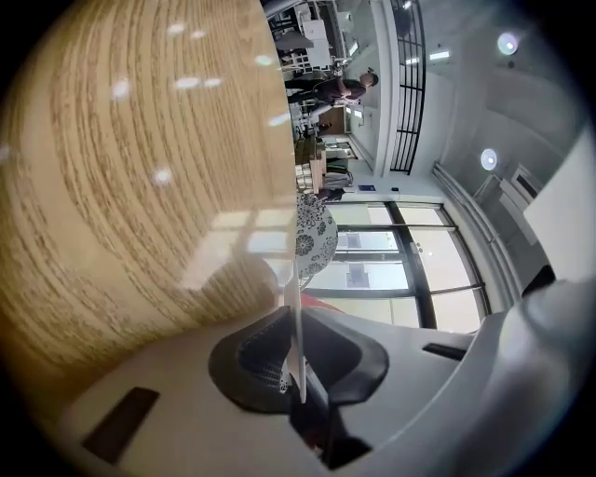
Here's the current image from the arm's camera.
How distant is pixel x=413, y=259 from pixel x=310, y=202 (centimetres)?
278.7 cm
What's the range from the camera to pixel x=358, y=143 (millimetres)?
4353 mm
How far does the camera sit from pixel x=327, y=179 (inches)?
126.2 in
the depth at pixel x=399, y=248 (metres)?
2.463 m
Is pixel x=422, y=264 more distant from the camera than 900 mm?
yes
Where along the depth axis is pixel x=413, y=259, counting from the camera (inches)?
87.2 in
